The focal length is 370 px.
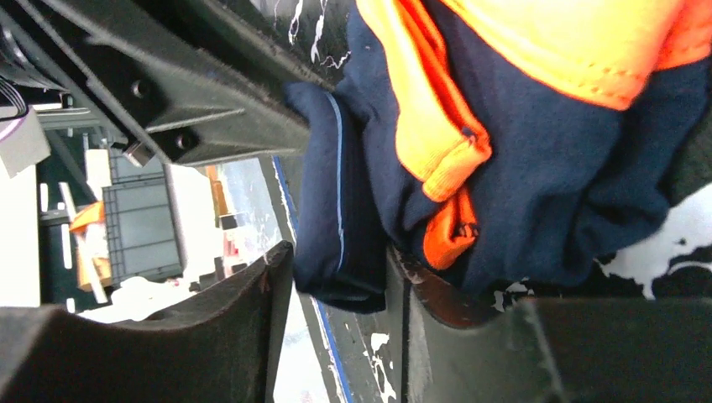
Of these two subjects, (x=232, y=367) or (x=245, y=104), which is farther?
(x=245, y=104)

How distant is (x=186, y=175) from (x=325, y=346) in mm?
2263

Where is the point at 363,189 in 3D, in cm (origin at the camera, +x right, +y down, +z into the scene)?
(0.3, -0.6, 12.7)

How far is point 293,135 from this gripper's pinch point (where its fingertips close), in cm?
4.9

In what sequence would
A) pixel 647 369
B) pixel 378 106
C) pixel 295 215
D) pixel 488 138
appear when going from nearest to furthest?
1. pixel 647 369
2. pixel 488 138
3. pixel 378 106
4. pixel 295 215

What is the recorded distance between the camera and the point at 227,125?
0.518ft

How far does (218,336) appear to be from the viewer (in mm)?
75

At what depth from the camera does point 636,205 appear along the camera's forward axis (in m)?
0.07

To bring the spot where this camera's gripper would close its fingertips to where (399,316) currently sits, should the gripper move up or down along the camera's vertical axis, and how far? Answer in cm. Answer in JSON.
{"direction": "down", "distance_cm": 2.1}

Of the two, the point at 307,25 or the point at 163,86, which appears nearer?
the point at 163,86

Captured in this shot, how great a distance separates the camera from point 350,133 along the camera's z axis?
0.13 m

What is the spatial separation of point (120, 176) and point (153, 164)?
201mm

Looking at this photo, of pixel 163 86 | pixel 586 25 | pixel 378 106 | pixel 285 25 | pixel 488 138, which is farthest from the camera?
pixel 285 25

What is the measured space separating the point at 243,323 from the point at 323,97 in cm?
8.9

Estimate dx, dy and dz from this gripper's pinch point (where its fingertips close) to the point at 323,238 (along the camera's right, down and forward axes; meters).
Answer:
(-0.003, -0.007, -0.029)

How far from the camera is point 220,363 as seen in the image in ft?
0.25

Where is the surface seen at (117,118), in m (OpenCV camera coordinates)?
(-0.107, -0.039, 0.161)

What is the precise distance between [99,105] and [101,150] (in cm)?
261.0

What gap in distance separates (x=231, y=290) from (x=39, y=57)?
133 millimetres

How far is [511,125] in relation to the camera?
7.5 cm

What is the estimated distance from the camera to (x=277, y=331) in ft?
0.43

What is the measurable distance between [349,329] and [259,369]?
5.84 inches

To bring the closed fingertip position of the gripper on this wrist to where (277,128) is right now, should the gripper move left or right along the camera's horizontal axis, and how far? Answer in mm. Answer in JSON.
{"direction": "left", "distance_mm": 24}

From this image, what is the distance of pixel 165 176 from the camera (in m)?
2.37

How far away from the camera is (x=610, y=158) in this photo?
7.0cm

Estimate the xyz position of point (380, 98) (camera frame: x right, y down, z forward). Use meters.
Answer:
(0.008, -0.035, 0.120)

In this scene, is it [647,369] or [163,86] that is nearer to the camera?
[647,369]
